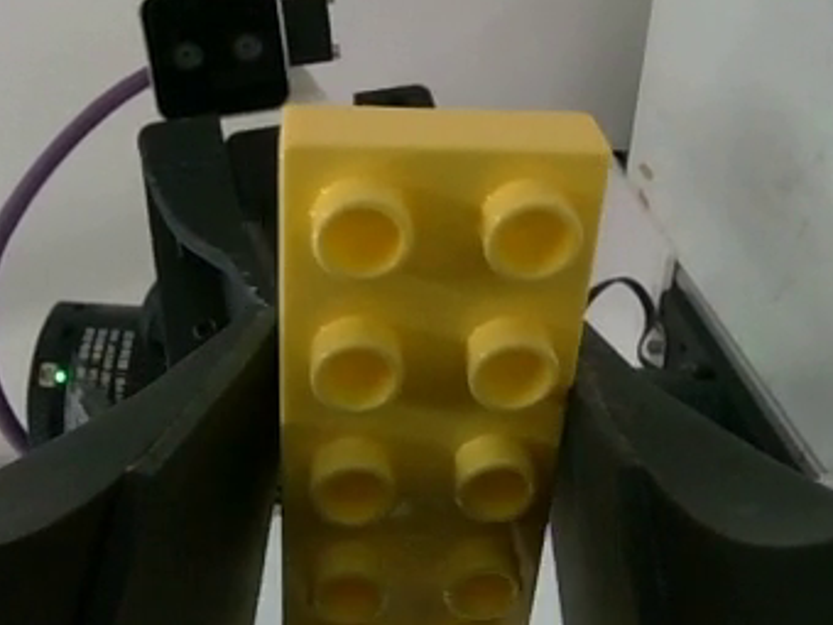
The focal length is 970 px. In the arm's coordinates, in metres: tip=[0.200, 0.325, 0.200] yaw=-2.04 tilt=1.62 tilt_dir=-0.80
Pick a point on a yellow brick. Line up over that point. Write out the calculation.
Yellow brick: pixel (437, 231)
Where the gripper would land: right of the image
Offset right in the image ≈ 0.039 m, after correcting for the viewing angle (in raw pixels, the point is left of the landing spot)
Offset up in the image ≈ -0.034 m
Image right, in the arm's axes = (cos(yaw), sin(yaw)) = (cos(-2.04), sin(-2.04)) = (-0.452, -0.892)
Image up, in the arm's axes = (-sin(yaw), cos(yaw)) = (0.892, -0.452)
Move = offset right · image right + offset up · image up = 0.039 · (-0.452, -0.892) + (-0.034) · (0.892, -0.452) = (-0.048, -0.019) m
Target = tip + move = (0.200, 0.325) + (-0.048, -0.019) = (0.152, 0.306) m
Distance to move = √((-0.048)² + (-0.019)²) = 0.052 m
Lined up before the move (within 0.02 m)? 0.052 ≥ 0.02, so no
